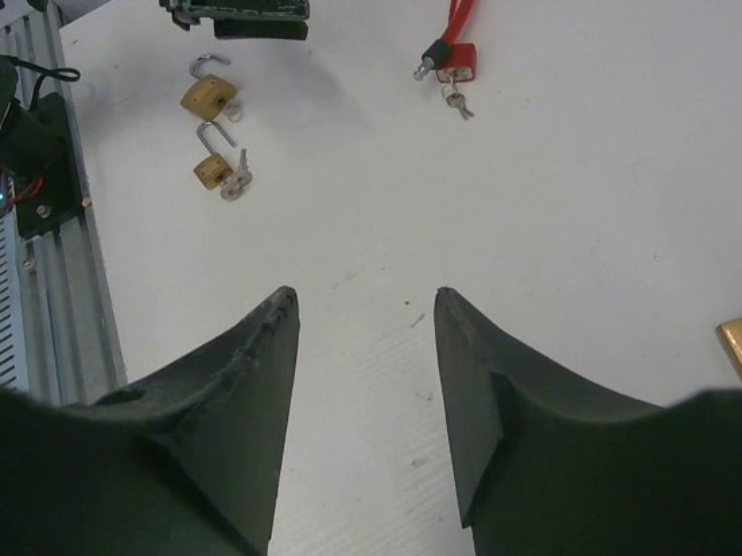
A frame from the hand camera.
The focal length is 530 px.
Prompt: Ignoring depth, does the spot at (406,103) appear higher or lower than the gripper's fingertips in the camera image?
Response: higher

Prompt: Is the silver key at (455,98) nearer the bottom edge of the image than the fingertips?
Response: no

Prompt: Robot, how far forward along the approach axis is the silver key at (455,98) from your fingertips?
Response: 31.7 cm

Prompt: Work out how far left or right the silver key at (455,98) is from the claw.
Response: right: 7.6 cm

